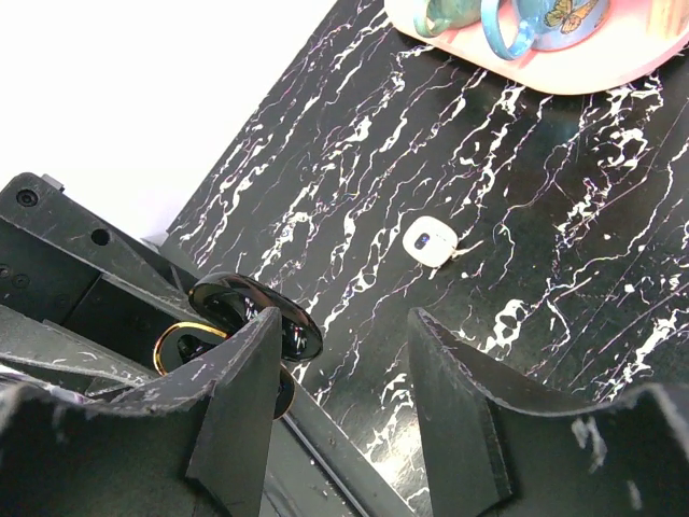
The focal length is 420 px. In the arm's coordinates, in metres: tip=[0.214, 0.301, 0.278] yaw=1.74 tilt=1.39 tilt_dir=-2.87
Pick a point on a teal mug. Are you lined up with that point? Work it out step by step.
Teal mug: at (551, 24)
Where the gripper would land, going straight down: (507, 413)
Error right in the image ≈ 0.117 m
Error up in the image ≈ 0.325 m
Image right, in the arm's axes = (cos(yaw), sin(yaw)) = (cos(1.74), sin(1.74)) = (-0.168, 0.986)
Image up, in the arm's axes = (-sin(yaw), cos(yaw)) = (-0.986, -0.168)
Move = error right · image right + error up · image up = 0.117 · (-0.168, 0.986) + 0.325 · (-0.986, -0.168) = (-0.340, 0.061) m
Goal = tip + move = (0.214, 0.301) + (-0.340, 0.061) = (-0.126, 0.362) m
Length of the move = √((-0.340)² + 0.061²) = 0.345 m
Lined up (within 0.02 m)? 0.345 ≥ 0.02, so no
